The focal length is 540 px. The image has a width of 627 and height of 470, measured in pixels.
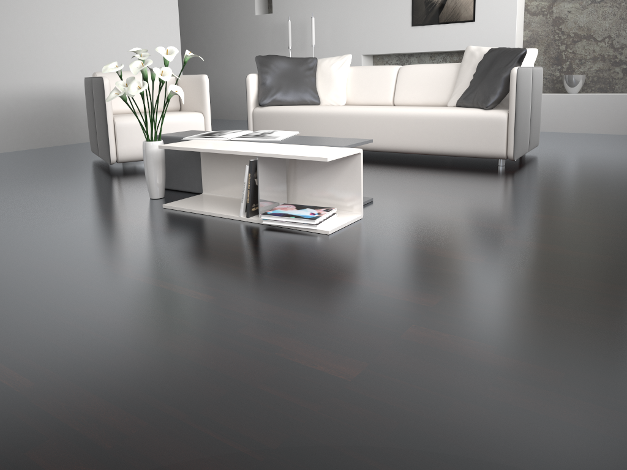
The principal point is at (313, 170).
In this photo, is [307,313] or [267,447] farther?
[307,313]

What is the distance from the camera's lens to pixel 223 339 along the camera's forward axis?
1.33 meters

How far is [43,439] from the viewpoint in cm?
97

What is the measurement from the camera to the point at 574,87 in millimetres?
5438

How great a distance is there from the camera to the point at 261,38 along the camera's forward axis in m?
7.59

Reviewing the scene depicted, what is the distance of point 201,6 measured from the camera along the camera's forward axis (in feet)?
26.7

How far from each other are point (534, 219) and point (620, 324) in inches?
39.7

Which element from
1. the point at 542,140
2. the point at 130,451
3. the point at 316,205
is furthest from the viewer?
the point at 542,140

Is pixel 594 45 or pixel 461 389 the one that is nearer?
pixel 461 389

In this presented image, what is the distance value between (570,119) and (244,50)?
176 inches

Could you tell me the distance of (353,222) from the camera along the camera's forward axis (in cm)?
234

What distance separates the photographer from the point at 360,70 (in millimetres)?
4730

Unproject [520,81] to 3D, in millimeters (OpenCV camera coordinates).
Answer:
(1334, -573, 3480)

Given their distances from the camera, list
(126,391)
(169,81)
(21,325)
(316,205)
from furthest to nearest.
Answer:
1. (169,81)
2. (316,205)
3. (21,325)
4. (126,391)

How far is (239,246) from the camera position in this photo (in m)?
2.05

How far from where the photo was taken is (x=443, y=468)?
878mm

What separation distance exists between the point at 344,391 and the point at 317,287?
0.55 metres

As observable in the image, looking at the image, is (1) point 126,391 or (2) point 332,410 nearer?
(2) point 332,410

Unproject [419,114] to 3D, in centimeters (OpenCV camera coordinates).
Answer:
(75, -40, 381)

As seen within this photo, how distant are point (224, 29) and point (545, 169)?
567 centimetres

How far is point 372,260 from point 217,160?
4.09ft

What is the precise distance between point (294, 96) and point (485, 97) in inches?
65.5

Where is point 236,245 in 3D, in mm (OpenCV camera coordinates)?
(-295, 287, 2068)
